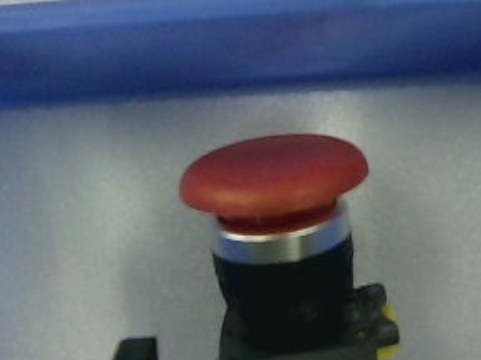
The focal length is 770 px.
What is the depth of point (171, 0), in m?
0.139
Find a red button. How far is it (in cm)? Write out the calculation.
Location: (267, 183)
Opposite edges: (181, 182), (359, 182)
Span in the image = 359 - 181 = 178 px
True span ≈ 3.6 cm
Distance from the camera = focal length · true span / span in the image = 770 · 3.6 / 178 = 15.6 cm
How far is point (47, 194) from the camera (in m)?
0.181
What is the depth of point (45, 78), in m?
0.167
